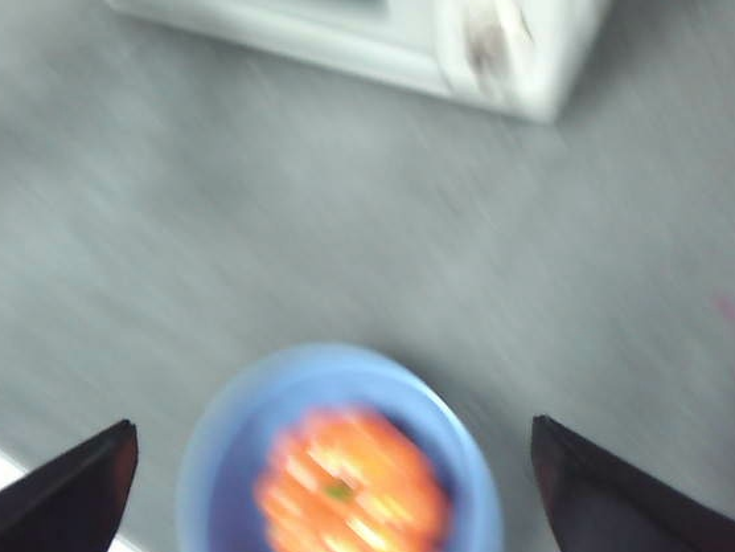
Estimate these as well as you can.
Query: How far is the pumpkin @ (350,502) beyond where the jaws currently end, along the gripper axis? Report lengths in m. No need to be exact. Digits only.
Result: 0.11
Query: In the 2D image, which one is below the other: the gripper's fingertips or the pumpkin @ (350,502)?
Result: the pumpkin @ (350,502)
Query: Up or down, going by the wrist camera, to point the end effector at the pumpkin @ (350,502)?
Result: down
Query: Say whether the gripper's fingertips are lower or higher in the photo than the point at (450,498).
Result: higher
